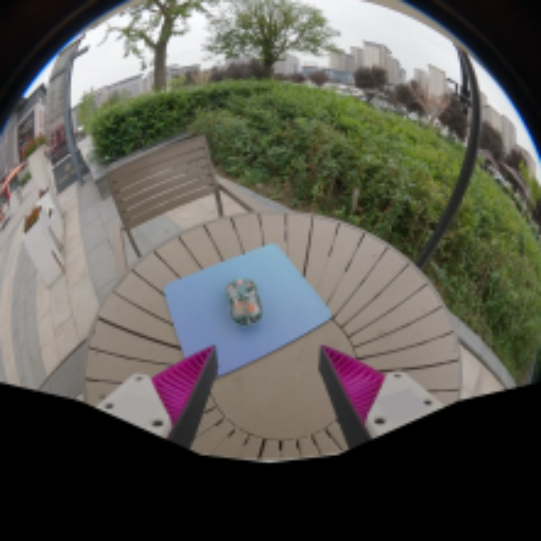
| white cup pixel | White cup not found |
| the slatted wooden chair observed depth | 30 inches |
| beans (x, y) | No beans visible |
| light blue rectangular mouse mat position in the image | x=248, y=309 |
| the round slatted wooden table at pixel x=363, y=277 observed depth | 17 inches |
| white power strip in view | False |
